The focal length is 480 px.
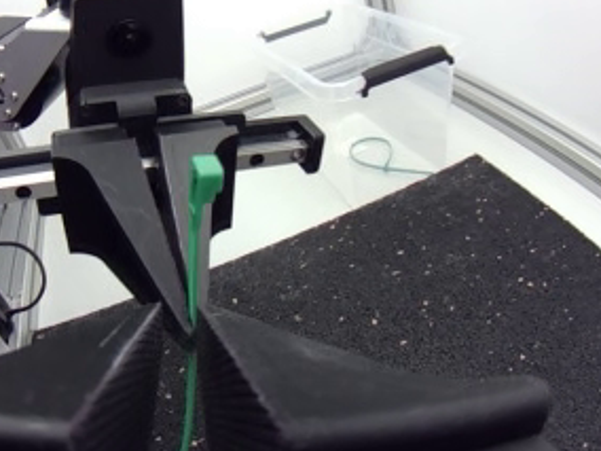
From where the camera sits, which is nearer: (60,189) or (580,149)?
(60,189)

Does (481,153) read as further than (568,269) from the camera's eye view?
Yes

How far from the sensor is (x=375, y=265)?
1.600ft

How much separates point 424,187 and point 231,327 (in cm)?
51.7

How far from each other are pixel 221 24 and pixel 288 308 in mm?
526

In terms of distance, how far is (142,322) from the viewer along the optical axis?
0.269ft

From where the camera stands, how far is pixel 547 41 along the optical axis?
0.539 meters

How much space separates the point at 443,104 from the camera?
53.6 cm

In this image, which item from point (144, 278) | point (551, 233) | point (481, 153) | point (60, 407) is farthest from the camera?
point (481, 153)

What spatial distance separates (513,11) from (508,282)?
1.228ft

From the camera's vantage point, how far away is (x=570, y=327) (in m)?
0.379

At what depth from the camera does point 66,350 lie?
62 millimetres

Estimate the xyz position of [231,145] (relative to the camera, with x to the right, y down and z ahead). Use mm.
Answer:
(-26, -31, 180)

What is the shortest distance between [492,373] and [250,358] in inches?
14.21

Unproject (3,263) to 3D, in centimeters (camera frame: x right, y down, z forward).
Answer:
(-39.3, 5.8, 55.6)

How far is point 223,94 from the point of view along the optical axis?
0.828m

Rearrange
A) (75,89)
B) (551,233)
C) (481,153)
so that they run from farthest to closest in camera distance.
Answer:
(481,153) → (551,233) → (75,89)

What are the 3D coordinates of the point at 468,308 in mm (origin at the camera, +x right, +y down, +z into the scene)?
(158, 76, 424)

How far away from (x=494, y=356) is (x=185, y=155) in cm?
32.9

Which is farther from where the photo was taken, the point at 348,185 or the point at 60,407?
the point at 348,185

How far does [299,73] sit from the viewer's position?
1.594 ft

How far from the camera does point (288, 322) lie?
17.73 inches

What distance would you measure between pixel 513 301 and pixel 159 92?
370 mm
